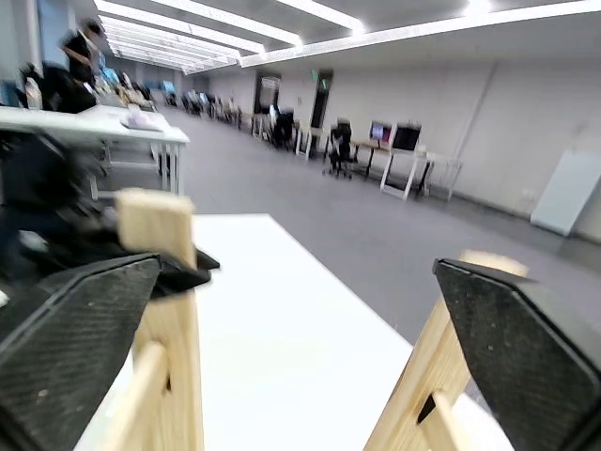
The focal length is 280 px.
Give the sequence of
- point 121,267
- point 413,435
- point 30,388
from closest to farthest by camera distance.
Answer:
1. point 30,388
2. point 121,267
3. point 413,435

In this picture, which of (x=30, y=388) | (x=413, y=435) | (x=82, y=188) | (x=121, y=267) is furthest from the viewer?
(x=413, y=435)

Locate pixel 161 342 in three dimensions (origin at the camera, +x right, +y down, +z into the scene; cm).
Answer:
(-7.7, 5.5, 15.9)

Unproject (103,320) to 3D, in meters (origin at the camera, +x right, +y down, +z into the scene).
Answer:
(-0.048, 0.019, 0.070)

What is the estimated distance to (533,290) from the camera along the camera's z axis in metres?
0.06

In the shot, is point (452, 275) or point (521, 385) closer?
point (521, 385)

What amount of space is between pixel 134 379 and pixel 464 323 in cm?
15.6

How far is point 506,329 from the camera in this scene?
0.215ft

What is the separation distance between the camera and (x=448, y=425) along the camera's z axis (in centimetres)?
15.9

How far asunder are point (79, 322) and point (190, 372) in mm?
124

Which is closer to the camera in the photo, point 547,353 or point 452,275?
point 547,353

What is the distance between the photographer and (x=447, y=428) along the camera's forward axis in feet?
0.52

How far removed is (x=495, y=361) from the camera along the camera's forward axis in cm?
6.9

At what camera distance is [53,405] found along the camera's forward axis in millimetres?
54

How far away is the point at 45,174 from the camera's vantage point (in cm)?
13.3

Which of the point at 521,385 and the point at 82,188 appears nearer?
the point at 521,385

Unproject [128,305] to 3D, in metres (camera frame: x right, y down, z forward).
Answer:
(-0.048, 0.018, 0.080)

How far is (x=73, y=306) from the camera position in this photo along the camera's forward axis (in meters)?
0.06

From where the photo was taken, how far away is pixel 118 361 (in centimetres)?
7.6

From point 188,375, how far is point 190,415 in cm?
3.0

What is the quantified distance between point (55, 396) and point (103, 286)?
0.03 m

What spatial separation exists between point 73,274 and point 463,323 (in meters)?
0.10
